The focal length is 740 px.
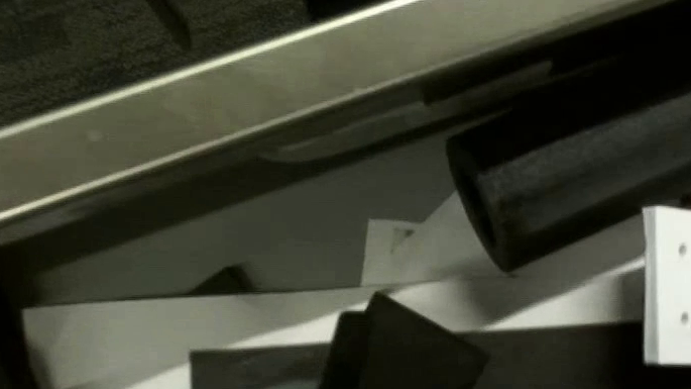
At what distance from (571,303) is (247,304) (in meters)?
0.093

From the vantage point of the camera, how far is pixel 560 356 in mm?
206

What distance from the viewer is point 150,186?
0.512 feet

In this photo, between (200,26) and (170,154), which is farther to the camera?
(200,26)

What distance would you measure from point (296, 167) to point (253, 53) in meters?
0.072

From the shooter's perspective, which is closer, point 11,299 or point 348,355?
point 348,355

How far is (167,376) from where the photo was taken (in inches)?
8.24

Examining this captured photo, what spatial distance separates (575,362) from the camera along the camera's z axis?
0.205m

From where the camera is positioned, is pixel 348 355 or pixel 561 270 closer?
pixel 348 355

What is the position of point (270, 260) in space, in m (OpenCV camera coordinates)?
(-0.021, 0.019, 0.215)

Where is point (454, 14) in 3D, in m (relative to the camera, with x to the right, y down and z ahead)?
(0.022, -0.036, 0.150)

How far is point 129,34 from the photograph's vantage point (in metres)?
0.976

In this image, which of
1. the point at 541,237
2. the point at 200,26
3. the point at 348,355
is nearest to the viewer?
the point at 348,355

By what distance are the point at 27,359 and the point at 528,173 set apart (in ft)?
0.477

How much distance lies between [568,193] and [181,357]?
114mm

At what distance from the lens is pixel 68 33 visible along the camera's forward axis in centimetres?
98.1

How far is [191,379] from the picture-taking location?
208 mm

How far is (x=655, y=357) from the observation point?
0.178 m

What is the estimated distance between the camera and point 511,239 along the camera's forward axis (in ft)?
0.593

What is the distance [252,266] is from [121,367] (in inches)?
1.76

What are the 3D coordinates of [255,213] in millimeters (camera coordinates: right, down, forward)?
(-25, 6, 218)

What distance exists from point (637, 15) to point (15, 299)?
17.8cm

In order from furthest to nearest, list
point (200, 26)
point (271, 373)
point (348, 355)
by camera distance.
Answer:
point (200, 26)
point (271, 373)
point (348, 355)
